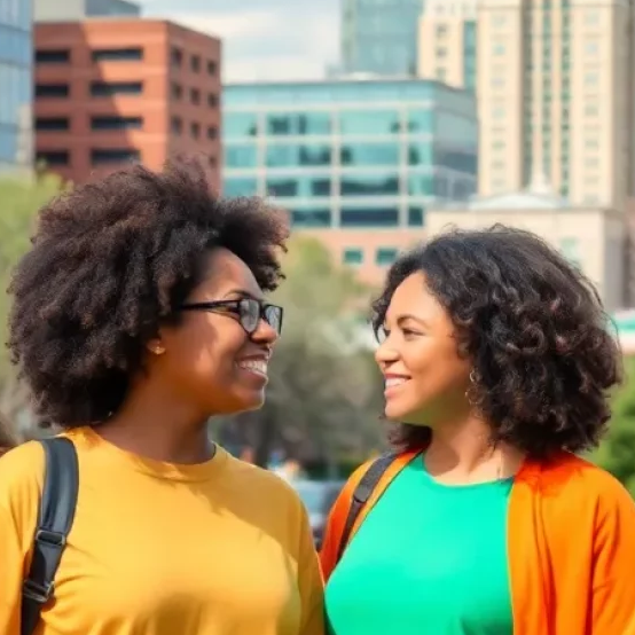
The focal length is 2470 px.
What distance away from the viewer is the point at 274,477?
451 cm

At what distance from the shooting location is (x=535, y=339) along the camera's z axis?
449 centimetres

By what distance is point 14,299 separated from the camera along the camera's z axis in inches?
178

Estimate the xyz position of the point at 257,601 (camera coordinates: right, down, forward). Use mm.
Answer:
(-104, 490, 4263)

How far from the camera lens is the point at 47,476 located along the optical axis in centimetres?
422

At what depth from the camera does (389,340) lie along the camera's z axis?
15.2 ft

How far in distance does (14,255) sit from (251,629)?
200 feet

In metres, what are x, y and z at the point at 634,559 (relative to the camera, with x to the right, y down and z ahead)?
(0.56, 0.43, 4.36)

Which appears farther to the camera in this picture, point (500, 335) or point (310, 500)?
point (310, 500)

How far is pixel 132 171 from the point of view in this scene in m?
4.50

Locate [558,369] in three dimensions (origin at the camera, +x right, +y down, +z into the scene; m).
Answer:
(0.44, 0.10, 4.53)

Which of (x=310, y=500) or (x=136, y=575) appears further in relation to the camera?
(x=310, y=500)

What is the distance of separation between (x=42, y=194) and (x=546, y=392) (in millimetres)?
64007

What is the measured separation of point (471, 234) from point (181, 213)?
1.85 feet

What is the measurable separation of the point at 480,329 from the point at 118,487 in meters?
0.75

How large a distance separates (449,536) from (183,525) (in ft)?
1.60

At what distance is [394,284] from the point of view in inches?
187

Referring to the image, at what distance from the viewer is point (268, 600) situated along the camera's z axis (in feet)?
14.0

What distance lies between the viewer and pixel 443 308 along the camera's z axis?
4.58 m

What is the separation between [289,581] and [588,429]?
0.65 meters

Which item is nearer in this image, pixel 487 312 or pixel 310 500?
pixel 487 312
